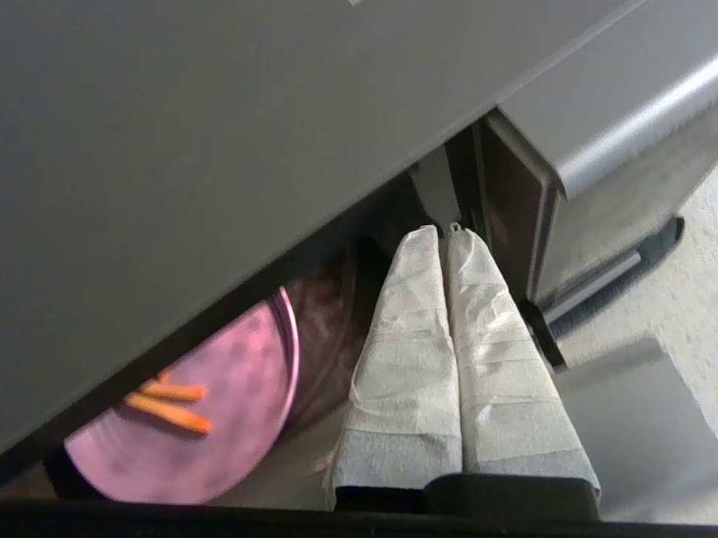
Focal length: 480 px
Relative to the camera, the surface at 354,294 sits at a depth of 38 cm.
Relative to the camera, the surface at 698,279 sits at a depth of 36 cm.
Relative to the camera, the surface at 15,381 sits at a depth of 14 cm.
